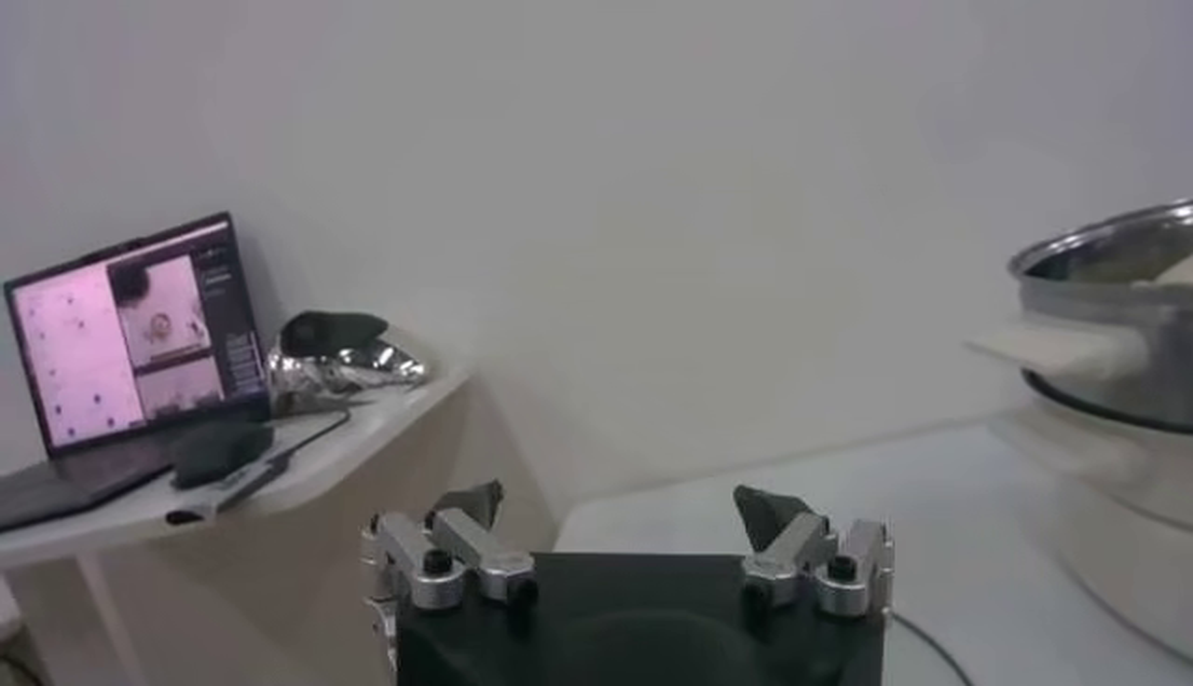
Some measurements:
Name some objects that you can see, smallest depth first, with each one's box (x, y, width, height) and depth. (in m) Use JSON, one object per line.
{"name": "black computer mouse", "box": [170, 421, 104, 69], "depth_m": 0.502}
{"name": "silver foil bag", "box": [267, 311, 162, 105], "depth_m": 0.700}
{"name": "laptop", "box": [0, 213, 268, 318], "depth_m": 0.784}

